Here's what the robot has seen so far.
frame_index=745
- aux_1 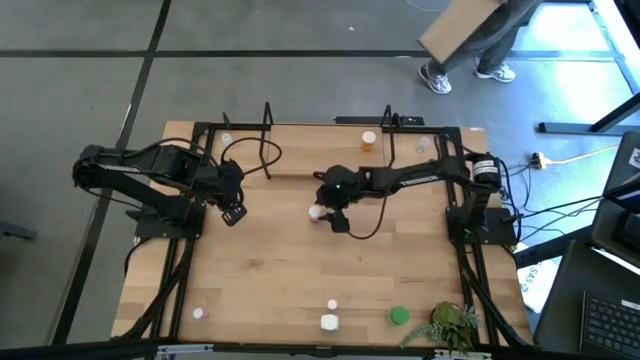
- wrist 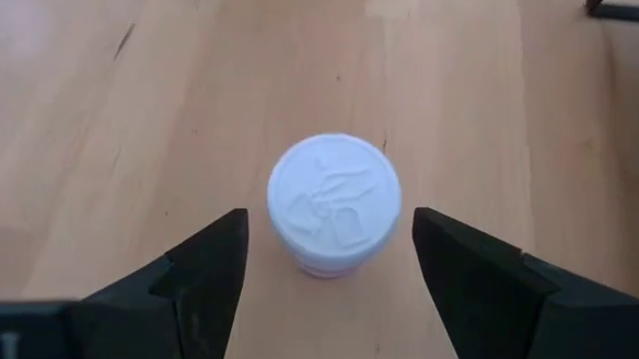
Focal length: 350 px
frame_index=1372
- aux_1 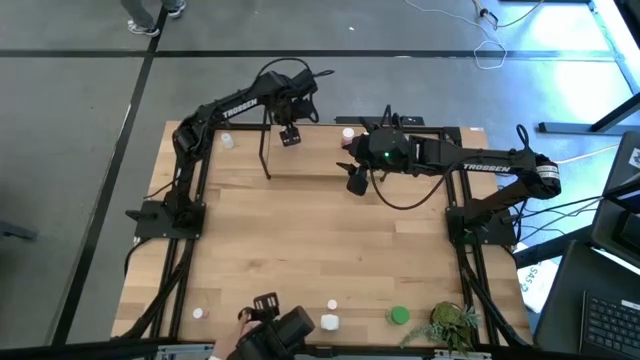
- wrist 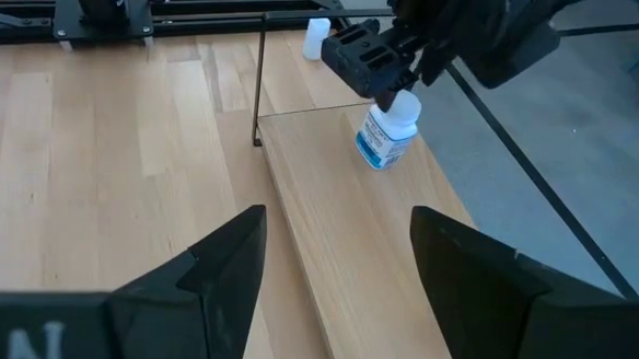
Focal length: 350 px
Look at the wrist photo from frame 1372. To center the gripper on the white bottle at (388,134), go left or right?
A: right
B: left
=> A: right
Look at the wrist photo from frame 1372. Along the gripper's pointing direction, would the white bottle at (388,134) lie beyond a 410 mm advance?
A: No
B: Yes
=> A: No
